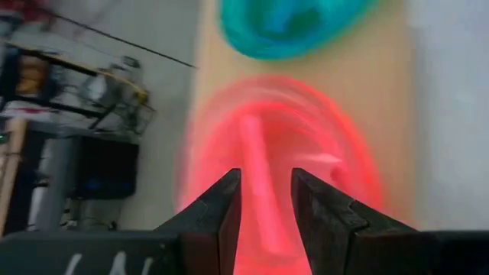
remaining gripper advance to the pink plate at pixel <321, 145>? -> 5.0 centimeters.
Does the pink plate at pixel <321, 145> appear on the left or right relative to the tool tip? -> Right.
